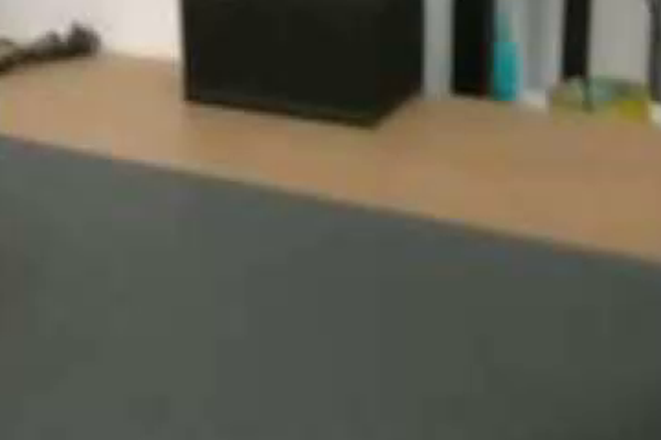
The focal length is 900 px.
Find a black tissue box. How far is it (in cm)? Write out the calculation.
Location: (322, 48)
Edges: (182, 43), (423, 43)
Size in pixels = 423 - 182 = 241 px
Real size ≈ 22.4 cm
Depth = focal length · real size / size in pixels = 900 · 22.4 / 241 = 83.7 cm
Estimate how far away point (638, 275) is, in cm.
52.4
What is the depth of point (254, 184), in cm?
66.3
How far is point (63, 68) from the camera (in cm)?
100.4
